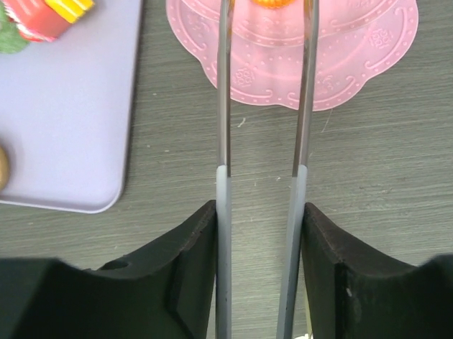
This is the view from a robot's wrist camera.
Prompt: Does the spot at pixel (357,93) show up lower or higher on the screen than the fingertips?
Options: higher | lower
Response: higher

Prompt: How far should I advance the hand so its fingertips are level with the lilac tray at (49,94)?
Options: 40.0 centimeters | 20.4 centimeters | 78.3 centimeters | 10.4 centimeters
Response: 20.4 centimeters

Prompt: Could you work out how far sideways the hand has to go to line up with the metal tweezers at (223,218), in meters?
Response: 0.015 meters to the left

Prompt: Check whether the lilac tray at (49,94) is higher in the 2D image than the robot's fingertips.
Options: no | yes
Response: yes

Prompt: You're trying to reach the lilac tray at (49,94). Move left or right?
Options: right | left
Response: left

